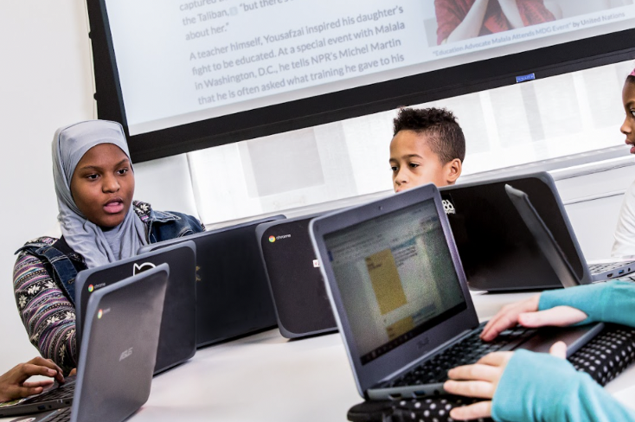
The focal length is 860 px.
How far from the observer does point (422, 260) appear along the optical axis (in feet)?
4.13

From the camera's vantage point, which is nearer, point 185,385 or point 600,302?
point 600,302

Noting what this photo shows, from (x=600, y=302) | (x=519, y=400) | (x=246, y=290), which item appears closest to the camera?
(x=519, y=400)

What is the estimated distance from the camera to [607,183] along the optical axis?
281 cm

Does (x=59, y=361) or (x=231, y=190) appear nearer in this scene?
(x=59, y=361)

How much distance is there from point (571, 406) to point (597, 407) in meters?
0.03

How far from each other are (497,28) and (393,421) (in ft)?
6.36

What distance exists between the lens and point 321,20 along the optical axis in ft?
9.42

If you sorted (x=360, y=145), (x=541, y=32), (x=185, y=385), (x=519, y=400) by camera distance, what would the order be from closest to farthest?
(x=519, y=400), (x=185, y=385), (x=541, y=32), (x=360, y=145)

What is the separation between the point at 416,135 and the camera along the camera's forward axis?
252 cm

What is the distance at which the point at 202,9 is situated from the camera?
298 cm

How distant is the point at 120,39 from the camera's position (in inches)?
121

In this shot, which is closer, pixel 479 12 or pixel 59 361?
pixel 59 361

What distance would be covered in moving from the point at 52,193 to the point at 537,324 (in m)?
2.43

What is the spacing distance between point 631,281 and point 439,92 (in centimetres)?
143

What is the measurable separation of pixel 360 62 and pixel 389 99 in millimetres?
160

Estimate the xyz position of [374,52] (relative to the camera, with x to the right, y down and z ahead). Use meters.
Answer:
(0.19, -0.53, 2.83)

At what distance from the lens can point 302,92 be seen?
2913 mm

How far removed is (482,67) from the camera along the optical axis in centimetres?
273

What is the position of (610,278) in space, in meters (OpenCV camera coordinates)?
(0.55, 0.13, 1.61)

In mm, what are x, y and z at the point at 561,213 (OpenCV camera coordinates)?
(423, 5, 1473)

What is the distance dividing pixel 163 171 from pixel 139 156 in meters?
0.18

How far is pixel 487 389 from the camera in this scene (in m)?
0.96
